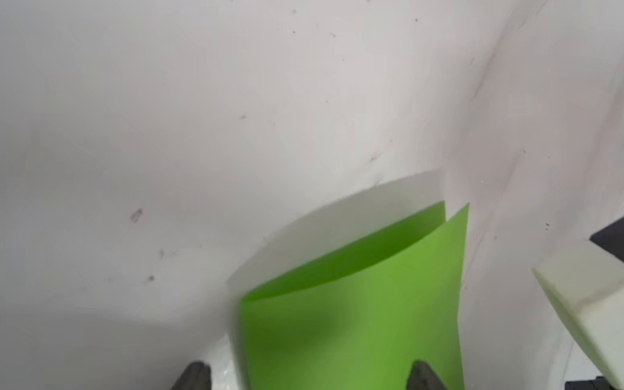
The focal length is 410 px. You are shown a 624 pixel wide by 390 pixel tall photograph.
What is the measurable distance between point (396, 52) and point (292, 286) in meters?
0.083

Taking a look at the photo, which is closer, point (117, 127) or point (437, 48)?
point (117, 127)

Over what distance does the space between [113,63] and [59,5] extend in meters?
0.014

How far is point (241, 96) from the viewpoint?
0.105m

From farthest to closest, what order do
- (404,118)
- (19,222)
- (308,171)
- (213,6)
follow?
(404,118) > (308,171) > (213,6) > (19,222)

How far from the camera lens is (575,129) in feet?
0.837

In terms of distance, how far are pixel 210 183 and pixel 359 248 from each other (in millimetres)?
57

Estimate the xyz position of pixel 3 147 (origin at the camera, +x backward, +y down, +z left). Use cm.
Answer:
(-7.5, -0.9, 5.8)

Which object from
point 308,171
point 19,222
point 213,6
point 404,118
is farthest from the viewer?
point 404,118

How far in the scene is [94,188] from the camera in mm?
85

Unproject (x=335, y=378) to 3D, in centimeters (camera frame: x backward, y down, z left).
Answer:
(-12.4, 5.0, -0.7)

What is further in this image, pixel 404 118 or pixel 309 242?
pixel 404 118

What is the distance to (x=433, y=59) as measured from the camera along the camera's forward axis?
0.155m

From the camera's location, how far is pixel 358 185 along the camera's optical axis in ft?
0.439

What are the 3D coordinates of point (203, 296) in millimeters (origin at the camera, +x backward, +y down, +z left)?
(-103, 23, 27)

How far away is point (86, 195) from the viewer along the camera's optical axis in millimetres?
84

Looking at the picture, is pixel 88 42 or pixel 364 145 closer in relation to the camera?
pixel 88 42

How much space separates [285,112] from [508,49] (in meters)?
0.141

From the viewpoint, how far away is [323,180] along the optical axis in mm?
124

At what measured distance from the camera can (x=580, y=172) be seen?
10.32 inches

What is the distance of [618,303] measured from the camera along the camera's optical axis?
0.367 feet

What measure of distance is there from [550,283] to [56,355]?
0.439 feet

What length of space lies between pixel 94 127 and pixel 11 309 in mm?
36
